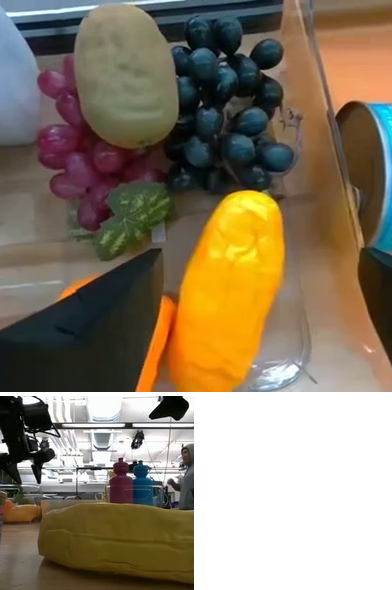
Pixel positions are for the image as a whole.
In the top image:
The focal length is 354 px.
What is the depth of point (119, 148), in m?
0.188
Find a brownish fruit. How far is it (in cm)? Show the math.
Pixel: (126, 71)
Edges: (75, 81), (174, 72)
Span in the image = sqrt((174 - 75)^2 + (81 - 72)^2) = 99 px
Real span ≈ 4.7 cm
Depth = focal length * real span / span in the image = 354 * 4.7 / 99 = 16.8 cm
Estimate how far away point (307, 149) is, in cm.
24.0
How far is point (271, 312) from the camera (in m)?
0.220
